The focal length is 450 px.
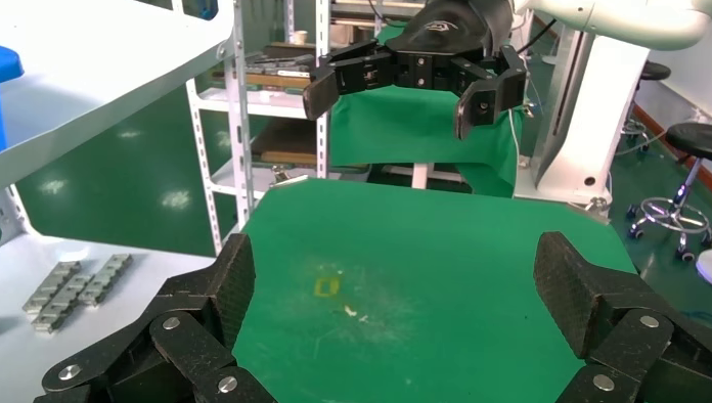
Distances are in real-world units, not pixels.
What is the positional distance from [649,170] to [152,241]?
280.8 cm

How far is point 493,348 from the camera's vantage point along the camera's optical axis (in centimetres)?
47.9

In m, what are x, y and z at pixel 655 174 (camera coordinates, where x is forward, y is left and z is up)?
(2.657, -1.812, 0.164)

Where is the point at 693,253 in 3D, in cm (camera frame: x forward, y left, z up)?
(204.5, -158.5, -24.3)

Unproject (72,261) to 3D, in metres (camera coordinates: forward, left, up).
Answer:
(0.655, 0.419, -0.089)

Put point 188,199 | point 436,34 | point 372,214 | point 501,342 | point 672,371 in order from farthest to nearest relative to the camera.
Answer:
point 188,199 → point 372,214 → point 501,342 → point 436,34 → point 672,371

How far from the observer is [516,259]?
61.2 centimetres

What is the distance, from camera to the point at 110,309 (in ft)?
1.950

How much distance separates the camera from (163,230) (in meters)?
1.934

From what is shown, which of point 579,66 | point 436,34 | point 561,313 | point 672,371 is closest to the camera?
point 672,371

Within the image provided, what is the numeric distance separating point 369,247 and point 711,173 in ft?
9.202

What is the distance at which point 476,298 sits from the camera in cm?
54.4

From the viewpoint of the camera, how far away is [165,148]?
2526 mm

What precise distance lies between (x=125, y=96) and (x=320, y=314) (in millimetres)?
299

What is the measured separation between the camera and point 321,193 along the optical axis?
0.722 meters

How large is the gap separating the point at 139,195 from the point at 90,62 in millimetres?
1795

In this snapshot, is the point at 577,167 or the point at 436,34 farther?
the point at 577,167

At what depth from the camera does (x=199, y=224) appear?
1.984 m

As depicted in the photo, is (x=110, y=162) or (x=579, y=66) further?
(x=110, y=162)

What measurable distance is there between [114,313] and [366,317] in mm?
344

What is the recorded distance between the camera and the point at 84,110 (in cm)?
40.5

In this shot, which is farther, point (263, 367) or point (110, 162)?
point (110, 162)

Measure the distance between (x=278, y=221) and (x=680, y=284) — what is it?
198.2 cm
